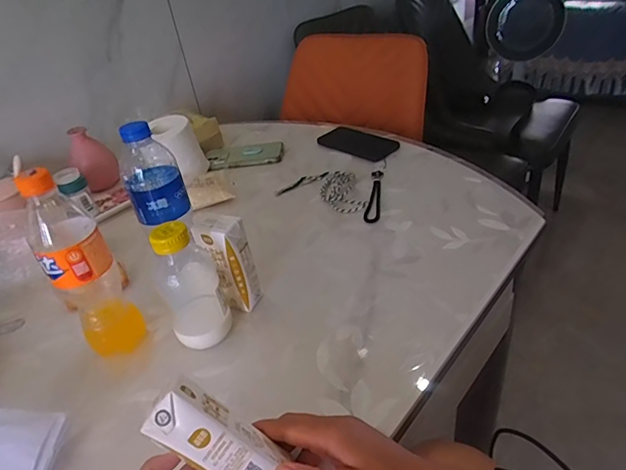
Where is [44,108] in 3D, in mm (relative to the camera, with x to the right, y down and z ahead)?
(-497, -234, 818)

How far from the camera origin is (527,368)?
3.779 ft

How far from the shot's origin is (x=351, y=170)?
2.488 ft

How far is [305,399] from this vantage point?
0.42 m

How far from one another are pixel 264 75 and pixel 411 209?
66.7 cm

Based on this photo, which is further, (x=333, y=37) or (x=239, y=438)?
(x=333, y=37)

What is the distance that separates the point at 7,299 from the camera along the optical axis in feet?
1.82

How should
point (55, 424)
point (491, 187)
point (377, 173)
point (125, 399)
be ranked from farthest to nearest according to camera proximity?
point (377, 173) > point (491, 187) > point (125, 399) > point (55, 424)

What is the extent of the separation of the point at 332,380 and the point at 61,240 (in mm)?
290

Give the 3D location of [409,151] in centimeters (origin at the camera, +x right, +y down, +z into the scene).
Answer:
(17.1, -14.8, 78.3)

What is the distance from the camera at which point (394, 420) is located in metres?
0.40

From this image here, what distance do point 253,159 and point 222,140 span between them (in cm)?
11.8

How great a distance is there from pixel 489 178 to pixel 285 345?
16.45 inches

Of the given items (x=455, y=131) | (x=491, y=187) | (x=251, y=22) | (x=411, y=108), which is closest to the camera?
(x=491, y=187)

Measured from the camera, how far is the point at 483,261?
0.55 m

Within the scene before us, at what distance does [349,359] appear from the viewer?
0.45 metres

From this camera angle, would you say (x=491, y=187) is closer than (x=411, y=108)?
Yes

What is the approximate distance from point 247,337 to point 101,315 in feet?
0.52

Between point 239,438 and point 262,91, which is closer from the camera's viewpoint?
point 239,438

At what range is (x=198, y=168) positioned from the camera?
79.6cm

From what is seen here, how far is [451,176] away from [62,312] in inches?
23.06

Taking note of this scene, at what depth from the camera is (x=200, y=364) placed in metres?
0.47

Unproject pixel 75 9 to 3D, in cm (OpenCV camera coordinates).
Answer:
(-42.3, -40.1, 79.0)
